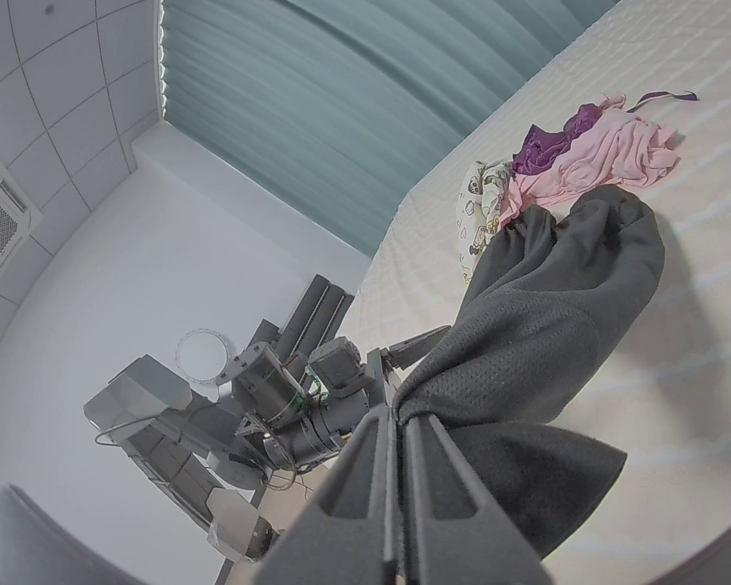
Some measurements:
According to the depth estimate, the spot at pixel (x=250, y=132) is 2.14m from the camera.
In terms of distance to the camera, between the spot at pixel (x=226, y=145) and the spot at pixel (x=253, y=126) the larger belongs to the spot at pixel (x=226, y=145).
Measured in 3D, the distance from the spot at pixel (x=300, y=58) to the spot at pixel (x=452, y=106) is 1.03m.
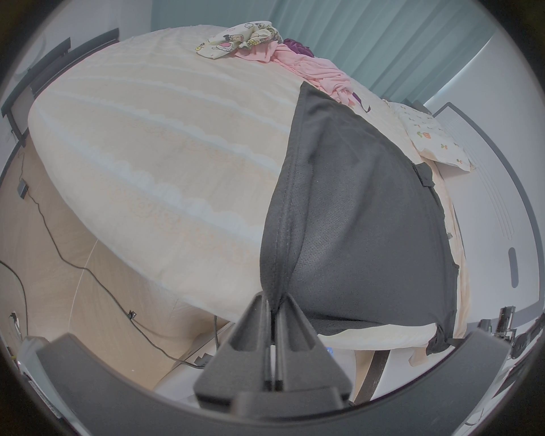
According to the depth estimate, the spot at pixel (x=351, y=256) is 0.13m from the camera.
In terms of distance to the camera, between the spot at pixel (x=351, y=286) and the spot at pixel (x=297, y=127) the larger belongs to the spot at pixel (x=297, y=127).
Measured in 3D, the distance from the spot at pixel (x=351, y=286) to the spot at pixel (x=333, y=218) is 0.07m.
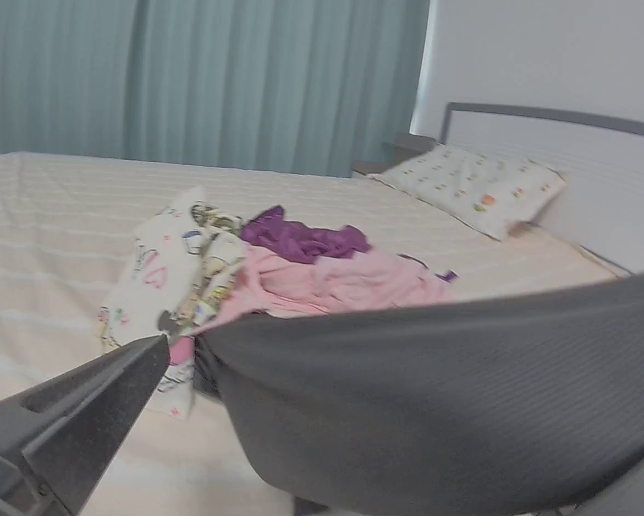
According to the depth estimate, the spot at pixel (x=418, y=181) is 1.09m from the camera.
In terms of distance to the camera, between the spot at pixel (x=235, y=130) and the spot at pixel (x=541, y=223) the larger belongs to the spot at pixel (x=235, y=130).
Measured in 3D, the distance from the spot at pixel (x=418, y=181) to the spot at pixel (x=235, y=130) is 0.91m.
